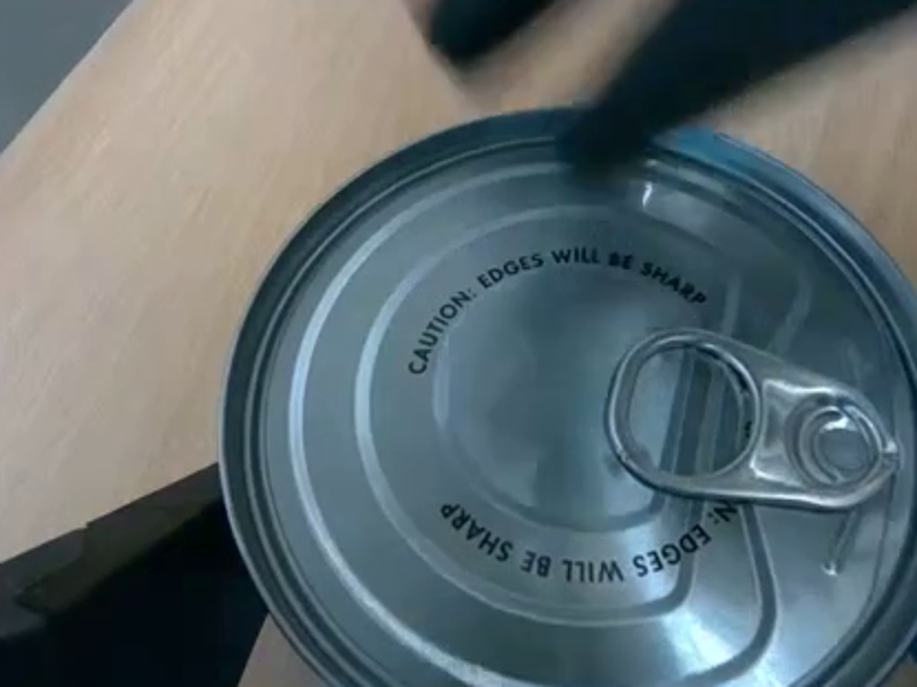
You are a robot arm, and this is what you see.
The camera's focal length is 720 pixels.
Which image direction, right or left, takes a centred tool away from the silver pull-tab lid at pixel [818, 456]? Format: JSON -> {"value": "left"}
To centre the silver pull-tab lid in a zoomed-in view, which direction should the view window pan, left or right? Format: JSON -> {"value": "right"}
